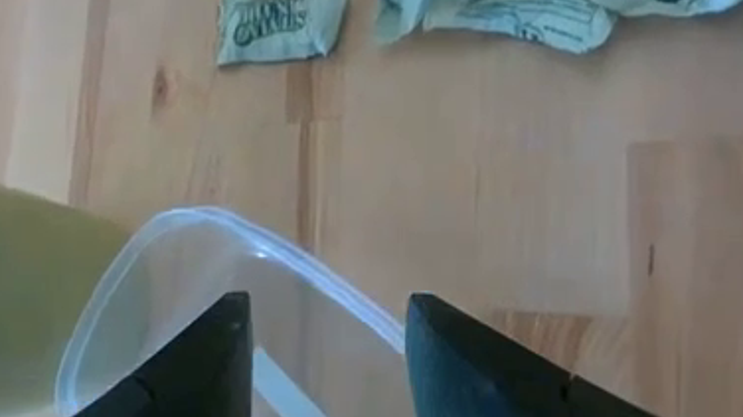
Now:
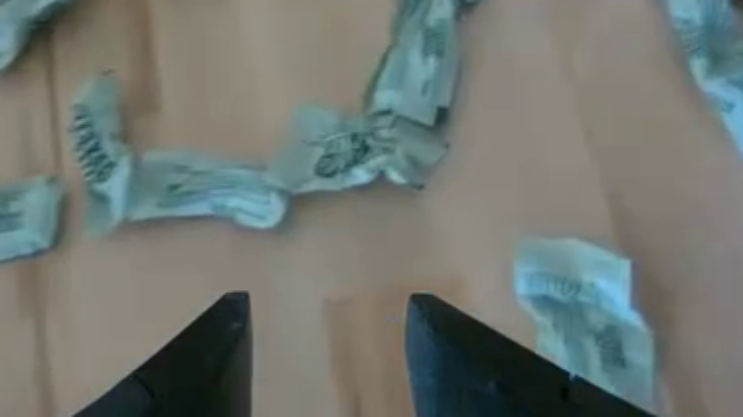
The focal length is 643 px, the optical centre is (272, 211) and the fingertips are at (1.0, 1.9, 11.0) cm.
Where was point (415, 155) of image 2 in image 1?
out of view
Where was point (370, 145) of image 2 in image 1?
out of view
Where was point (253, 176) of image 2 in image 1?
out of view
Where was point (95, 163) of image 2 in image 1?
out of view
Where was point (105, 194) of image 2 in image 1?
[398, 1]
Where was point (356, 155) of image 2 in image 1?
out of view
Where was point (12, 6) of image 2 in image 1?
out of view
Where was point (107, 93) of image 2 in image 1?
out of view
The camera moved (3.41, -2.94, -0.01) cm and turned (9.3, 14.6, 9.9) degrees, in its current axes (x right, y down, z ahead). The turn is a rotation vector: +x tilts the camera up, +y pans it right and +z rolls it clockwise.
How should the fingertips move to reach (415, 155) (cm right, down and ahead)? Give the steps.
Match in image 1: out of view, so can't triangulate
Estimated depth ≈ 19.2 cm
Right of the camera = (x - centre x) · depth / focal length = (415 - 272) · 19.2 / 643 = 4.3 cm
Down from the camera = (y - centre y) · depth / focal length = (155 - 211) · 19.2 / 643 = -1.7 cm
From the fingertips = (right, down, depth) - fingertips = (4.3, -1.7, 19.2) - (1.0, 1.9, 11.0) = (3.3, -3.6, 8.2) cm
Would the fingertips close on that exact spot? no
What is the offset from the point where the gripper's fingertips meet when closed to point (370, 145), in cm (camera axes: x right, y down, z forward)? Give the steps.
Match in image 1: out of view, so can't triangulate
Estimated depth ≈ 19.6 cm
Right of the camera = (x - centre x) · depth / focal length = (370 - 272) · 19.6 / 643 = 3.0 cm
Down from the camera = (y - centre y) · depth / focal length = (145 - 211) · 19.6 / 643 = -2.0 cm
From the fingertips = (right, down, depth) - fingertips = (3.0, -2.0, 19.6) - (1.0, 1.9, 11.0) = (2.0, -3.9, 8.6) cm
Would the fingertips close on that exact spot? no
